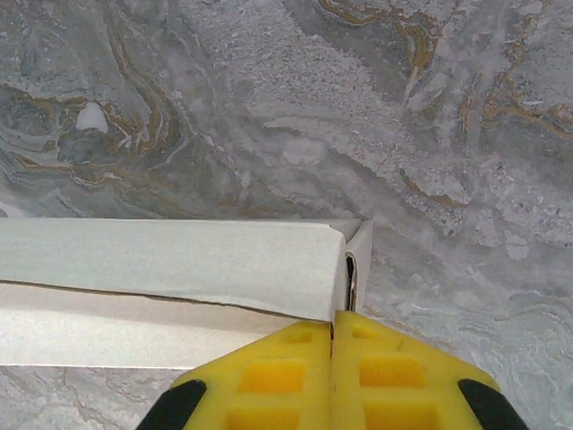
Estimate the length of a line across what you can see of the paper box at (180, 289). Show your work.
True span ≈ 3.8 cm
Endpoints: (180, 367), (181, 221)
Apparent span = √((181 − 180)² + (367 − 221)²) = 146 px
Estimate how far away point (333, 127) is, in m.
0.228
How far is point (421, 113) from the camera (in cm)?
22.2
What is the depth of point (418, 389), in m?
0.062
